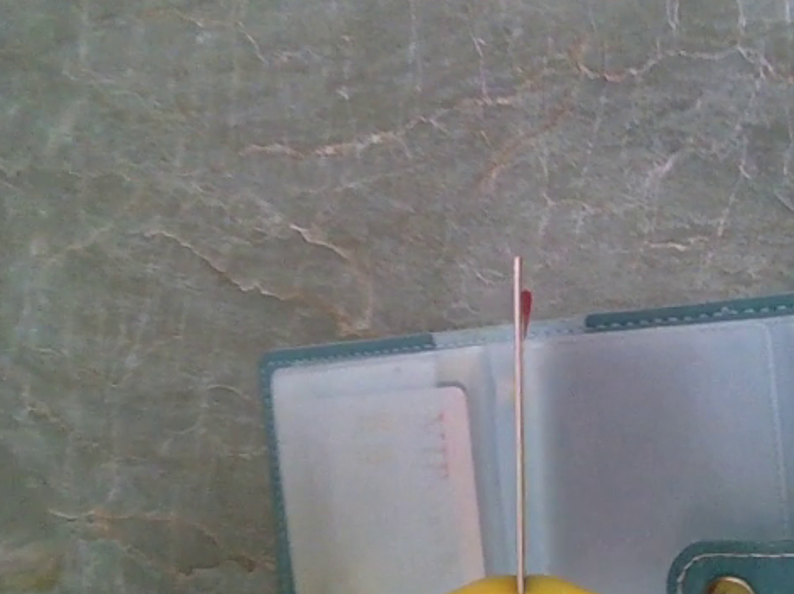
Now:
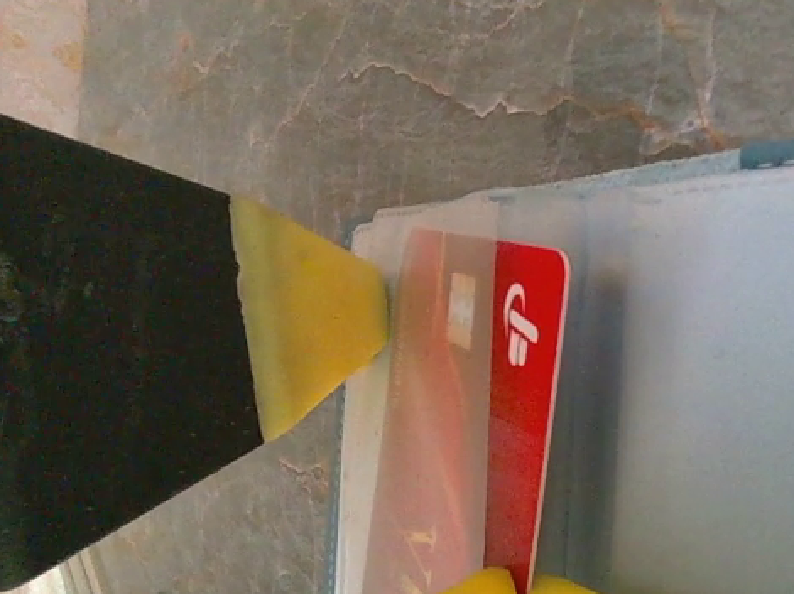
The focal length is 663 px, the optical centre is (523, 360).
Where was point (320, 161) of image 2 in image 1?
[108, 285]
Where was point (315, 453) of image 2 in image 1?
[89, 502]
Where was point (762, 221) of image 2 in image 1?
[387, 382]
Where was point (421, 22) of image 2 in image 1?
[203, 219]
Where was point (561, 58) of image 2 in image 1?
[295, 272]
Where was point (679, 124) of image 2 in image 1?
[355, 324]
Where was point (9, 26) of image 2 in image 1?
out of view
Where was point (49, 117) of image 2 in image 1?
out of view
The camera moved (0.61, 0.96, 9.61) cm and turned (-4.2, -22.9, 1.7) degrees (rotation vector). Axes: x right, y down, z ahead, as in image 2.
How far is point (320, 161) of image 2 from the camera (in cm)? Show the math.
In image 1: (108, 285)
Lens distortion: small
Without the rotation = (108, 285) rotated by (4.2, 22.9, -1.7) degrees = (412, 256)
Shift in y = 256 - 161 = 95 px
Pixels from centre = 256 - 360 = -104 px
Depth = (focal length * move down - pixels from centre * move ahead) / shift = (663 * 0.96 - (-104) * 9.61) / 95 = (636.48 - (-999.44)) / 95 = 1635.92 / 95 = 17.2 cm
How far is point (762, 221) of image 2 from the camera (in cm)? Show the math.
In image 1: (387, 382)
Lens distortion: small
Without the rotation = (387, 382) rotated by (4.2, 22.9, -1.7) degrees = (656, 333)
Shift in y = 333 - 221 = 112 px
Pixels from centre = 333 - 360 = -27 px
Depth = (focal length * move down - pixels from centre * move ahead) / shift = (663 * 0.96 - (-27) * 9.61) / 112 = (636.48 - (-259.47)) / 112 = 895.95 / 112 = 8.0 cm
